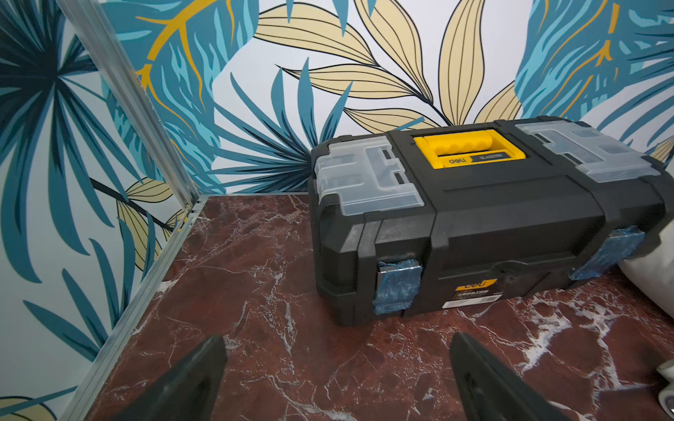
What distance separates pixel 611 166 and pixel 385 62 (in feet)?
1.06

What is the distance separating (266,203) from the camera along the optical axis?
0.51m

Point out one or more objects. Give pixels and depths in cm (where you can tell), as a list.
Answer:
- soil bag (653, 284)
- black toolbox (474, 218): 22.7 cm

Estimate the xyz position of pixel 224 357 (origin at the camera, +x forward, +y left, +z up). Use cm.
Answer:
(9.8, 4.7, -5.7)

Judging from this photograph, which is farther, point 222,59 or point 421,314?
point 222,59

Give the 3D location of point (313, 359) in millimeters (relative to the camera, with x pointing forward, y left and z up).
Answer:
(303, 30, -181)

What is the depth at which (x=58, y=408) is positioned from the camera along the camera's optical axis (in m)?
0.30

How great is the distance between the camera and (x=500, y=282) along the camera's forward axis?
297mm

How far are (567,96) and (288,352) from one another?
0.63m

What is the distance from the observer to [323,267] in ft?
0.81

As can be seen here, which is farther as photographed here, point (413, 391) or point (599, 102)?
point (599, 102)

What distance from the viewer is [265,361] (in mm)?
304

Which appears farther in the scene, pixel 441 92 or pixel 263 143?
pixel 263 143

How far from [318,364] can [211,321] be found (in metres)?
0.17

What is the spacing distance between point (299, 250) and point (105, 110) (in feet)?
1.24

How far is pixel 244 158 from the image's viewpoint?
507mm

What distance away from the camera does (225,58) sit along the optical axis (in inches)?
15.27

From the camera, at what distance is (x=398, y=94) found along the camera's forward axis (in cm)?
43.0
